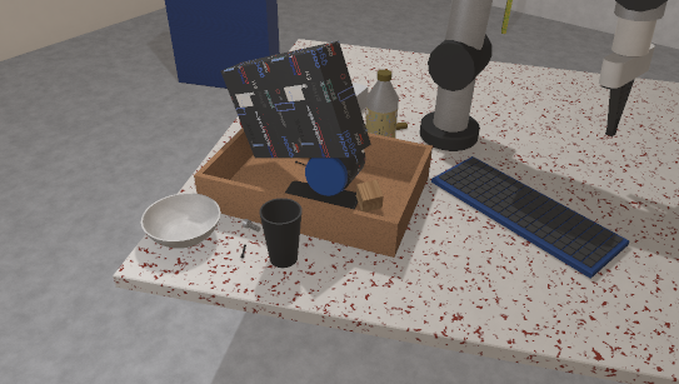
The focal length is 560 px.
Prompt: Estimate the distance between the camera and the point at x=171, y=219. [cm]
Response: 102.3 cm.

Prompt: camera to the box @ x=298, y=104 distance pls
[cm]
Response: 97.6 cm.

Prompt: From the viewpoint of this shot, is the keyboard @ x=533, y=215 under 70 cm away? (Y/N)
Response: N.

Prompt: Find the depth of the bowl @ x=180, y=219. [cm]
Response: 102.8 cm.

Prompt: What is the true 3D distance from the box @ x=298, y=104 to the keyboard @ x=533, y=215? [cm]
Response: 47.6 cm.

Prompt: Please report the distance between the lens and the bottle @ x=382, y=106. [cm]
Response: 114.3 cm.

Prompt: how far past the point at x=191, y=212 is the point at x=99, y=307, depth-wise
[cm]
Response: 82.1 cm.

